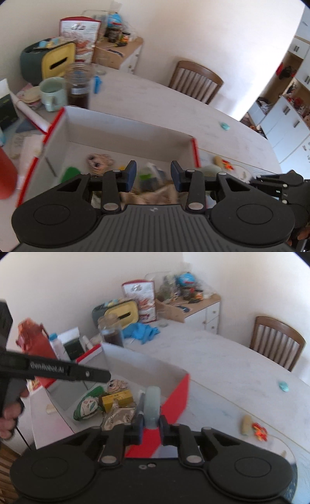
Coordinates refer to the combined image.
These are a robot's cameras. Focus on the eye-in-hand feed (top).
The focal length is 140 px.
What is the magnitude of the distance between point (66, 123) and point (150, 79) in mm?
1129

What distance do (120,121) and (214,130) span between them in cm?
40.7

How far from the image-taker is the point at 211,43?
98.0 centimetres

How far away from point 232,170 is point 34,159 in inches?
20.53

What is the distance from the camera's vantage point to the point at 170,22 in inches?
35.85

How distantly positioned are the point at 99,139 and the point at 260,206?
0.305m

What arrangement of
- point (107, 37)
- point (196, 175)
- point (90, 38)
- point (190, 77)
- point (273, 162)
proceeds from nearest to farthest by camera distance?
1. point (196, 175)
2. point (90, 38)
3. point (273, 162)
4. point (107, 37)
5. point (190, 77)

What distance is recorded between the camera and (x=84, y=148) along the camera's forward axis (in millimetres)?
311

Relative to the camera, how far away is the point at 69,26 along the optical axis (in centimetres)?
37.8

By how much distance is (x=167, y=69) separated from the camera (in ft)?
3.942

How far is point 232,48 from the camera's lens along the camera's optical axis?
973mm

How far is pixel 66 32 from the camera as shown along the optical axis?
0.392m

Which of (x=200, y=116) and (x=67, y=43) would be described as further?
(x=200, y=116)

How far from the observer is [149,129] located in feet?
0.933

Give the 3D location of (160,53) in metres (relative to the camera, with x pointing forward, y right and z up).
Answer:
(1.109, 0.058, 0.640)

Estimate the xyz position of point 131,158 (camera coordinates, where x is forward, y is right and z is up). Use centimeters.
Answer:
(33.5, -5.1, -7.0)

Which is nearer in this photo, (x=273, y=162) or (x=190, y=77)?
(x=273, y=162)
